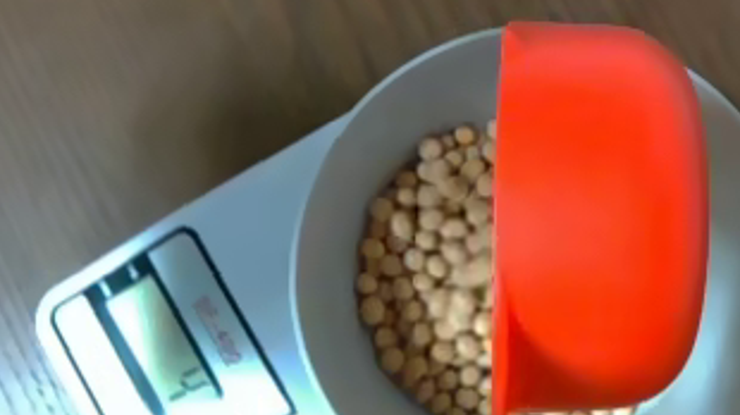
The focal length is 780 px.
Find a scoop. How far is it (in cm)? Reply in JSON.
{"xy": [600, 170], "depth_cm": 9.0}
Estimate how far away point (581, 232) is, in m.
0.089
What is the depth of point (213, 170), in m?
0.263
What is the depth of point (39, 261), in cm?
25.8
